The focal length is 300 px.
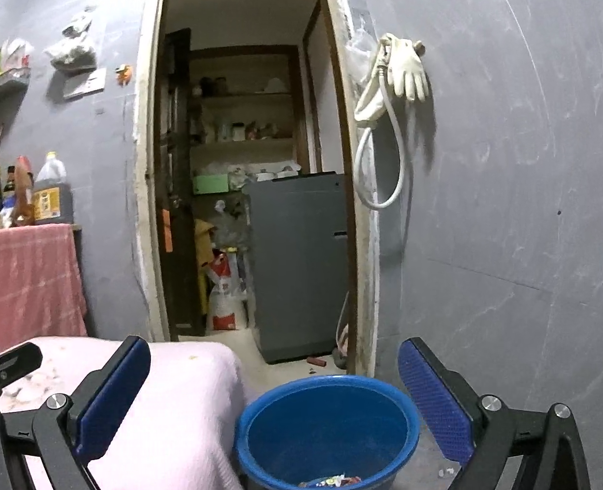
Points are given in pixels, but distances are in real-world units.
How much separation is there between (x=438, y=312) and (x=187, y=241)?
1388 mm

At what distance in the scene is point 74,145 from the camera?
732 mm

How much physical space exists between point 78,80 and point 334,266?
1314 millimetres

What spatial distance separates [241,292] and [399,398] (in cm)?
151.7

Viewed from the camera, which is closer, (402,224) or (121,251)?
(121,251)

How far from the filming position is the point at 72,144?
72.9 cm

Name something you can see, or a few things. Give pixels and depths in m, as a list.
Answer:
- grey cabinet (298, 263): 1.309 m
- pink cloth (175, 438): 0.233 m
- open doorway (248, 173): 2.093 m
- blue bucket (326, 438): 0.499 m
- grey wall (515, 221): 0.489 m

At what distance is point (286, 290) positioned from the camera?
130.7cm

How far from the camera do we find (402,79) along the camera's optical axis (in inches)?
26.14

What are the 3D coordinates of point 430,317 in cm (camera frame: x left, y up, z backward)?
(-39.3, -21.3, -82.0)

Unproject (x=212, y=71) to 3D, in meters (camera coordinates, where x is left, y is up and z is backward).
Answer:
(0.666, 1.394, -1.994)

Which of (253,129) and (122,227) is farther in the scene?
(253,129)

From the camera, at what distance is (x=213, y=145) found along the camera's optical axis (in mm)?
2034

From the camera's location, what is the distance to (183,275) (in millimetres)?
1654

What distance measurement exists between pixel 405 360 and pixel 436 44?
83.6 centimetres

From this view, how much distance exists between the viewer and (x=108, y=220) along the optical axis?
78.9 centimetres

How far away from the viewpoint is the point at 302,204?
1.292 metres

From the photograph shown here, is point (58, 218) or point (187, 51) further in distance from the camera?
point (187, 51)
